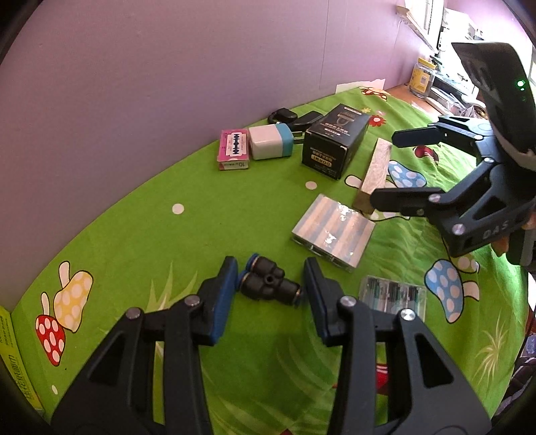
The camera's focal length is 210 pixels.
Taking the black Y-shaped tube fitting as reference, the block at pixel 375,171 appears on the right side in the photo.
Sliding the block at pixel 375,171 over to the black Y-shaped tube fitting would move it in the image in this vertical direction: down.
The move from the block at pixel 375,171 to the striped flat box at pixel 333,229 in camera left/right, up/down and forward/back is 4.8 cm left, 4.7 cm down and 2.3 cm back.
